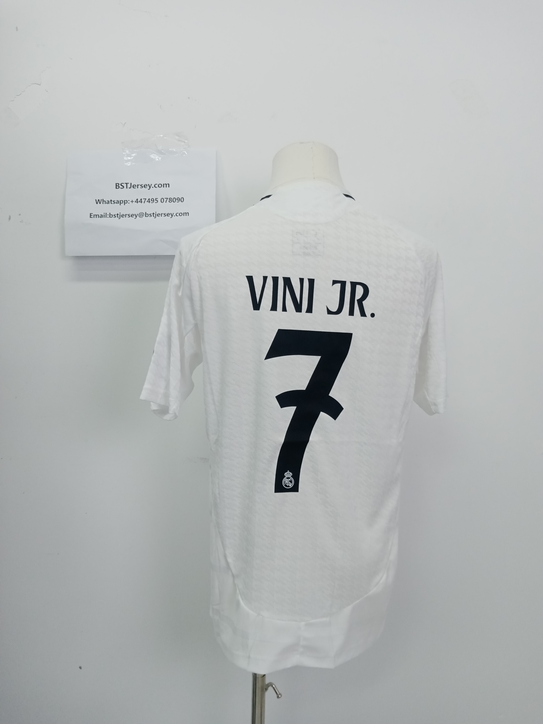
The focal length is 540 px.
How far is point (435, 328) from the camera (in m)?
0.922
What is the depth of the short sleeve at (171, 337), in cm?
91.8
